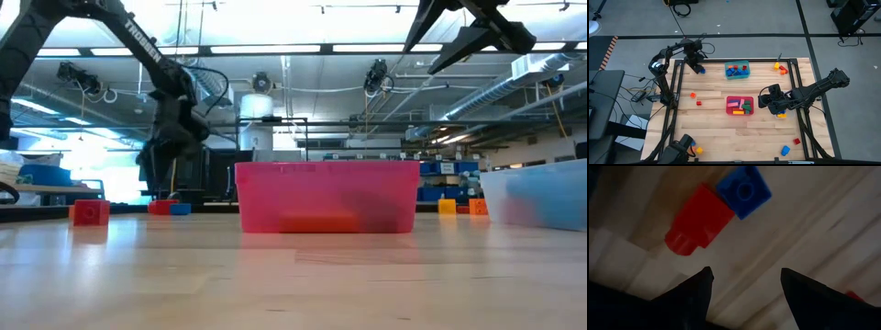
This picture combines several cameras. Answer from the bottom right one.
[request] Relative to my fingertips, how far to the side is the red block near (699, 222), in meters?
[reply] left: 0.036
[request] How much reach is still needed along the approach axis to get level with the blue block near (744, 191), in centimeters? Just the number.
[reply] 2.2
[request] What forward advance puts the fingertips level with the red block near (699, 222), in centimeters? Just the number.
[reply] 0.9
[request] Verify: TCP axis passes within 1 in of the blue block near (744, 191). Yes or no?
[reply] No
